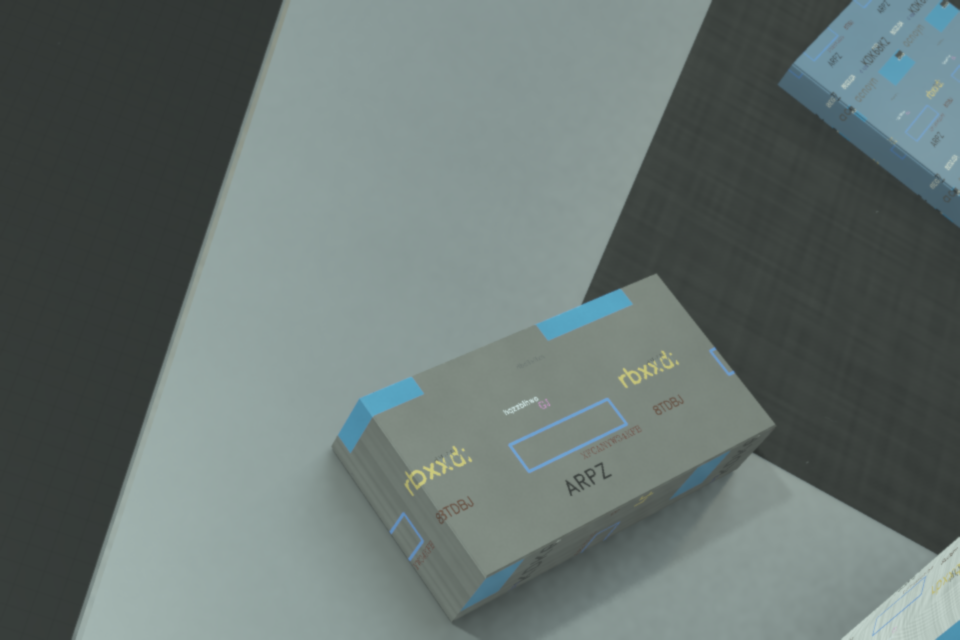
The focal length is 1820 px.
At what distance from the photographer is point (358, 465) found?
717mm

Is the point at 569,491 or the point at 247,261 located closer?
the point at 569,491

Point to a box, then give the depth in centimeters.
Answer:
(548, 441), 72.3 centimeters

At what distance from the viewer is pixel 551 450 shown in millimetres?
721

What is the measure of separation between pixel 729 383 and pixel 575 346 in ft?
0.236

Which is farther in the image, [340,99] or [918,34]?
[918,34]

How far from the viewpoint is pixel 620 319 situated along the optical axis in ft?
2.550

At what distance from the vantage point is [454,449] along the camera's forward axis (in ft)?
2.308

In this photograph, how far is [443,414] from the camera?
0.711 meters

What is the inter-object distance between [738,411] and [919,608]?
0.166 meters

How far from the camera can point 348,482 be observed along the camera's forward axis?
722 mm

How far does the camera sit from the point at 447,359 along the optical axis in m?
0.779

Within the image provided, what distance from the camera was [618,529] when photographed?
0.751 metres

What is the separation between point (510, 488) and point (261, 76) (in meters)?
0.250

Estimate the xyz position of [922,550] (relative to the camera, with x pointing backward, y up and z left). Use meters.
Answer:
(-0.817, -0.104, -0.199)

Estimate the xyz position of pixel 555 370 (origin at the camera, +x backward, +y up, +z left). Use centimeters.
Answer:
(-74.6, -2.1, -3.1)

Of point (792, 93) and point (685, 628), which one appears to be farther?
point (792, 93)

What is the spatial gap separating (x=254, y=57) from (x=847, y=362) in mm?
1220
